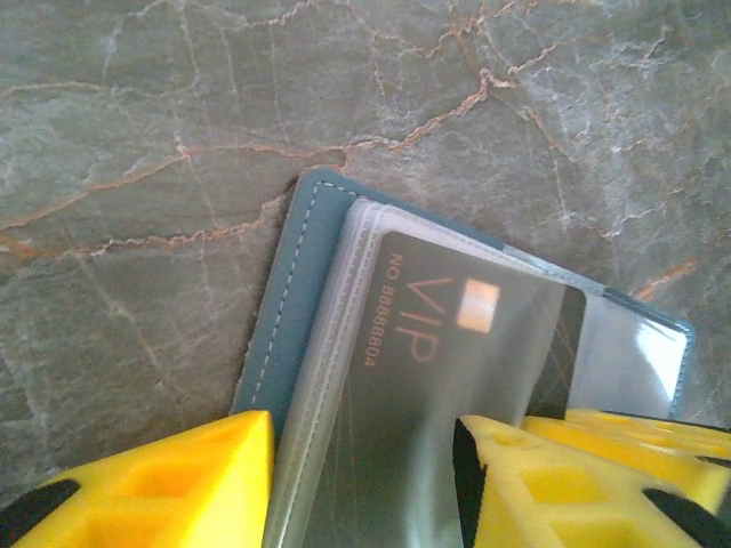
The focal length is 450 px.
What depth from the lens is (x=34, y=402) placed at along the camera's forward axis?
0.078 m

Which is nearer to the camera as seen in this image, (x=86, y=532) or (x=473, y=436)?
(x=86, y=532)

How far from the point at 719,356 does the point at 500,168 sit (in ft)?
0.526

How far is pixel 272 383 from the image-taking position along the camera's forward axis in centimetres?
9.8

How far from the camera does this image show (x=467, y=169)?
128 mm

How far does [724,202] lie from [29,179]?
0.262 meters

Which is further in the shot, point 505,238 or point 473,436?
point 505,238

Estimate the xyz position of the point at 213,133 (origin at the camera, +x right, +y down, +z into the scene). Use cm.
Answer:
(-3.0, -2.9, 9.3)

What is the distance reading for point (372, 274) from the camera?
0.333 feet

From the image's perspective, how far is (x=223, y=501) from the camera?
0.208 feet

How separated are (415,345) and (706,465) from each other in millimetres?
57

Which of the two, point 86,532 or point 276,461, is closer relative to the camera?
point 86,532

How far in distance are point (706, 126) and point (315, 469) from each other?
22.0cm

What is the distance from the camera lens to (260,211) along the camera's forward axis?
9.8 cm

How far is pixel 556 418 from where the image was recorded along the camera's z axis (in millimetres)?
112

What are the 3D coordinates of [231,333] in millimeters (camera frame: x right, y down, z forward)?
(-27, 12, 95)

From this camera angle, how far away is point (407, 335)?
0.102 metres

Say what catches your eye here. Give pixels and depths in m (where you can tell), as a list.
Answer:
- holder [286, 308]: 0.099 m
- clear sleeve [326, 343]
- dark VIP card [457, 343]: 0.105 m
- grey table [137, 137]: 0.086 m
